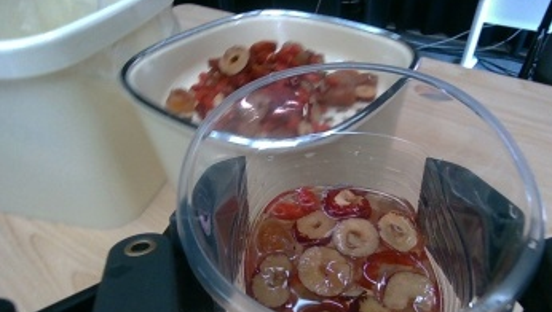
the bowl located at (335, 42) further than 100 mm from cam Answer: Yes
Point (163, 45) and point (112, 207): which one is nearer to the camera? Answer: Looks like point (163, 45).
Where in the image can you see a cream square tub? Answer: (48, 97)
